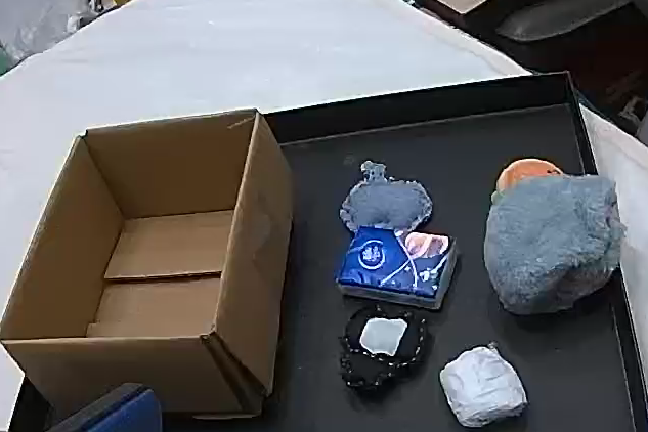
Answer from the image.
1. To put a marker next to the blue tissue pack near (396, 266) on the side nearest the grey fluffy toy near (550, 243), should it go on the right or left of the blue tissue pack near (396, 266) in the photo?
Right
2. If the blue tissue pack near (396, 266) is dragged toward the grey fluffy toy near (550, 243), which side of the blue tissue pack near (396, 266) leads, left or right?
Right
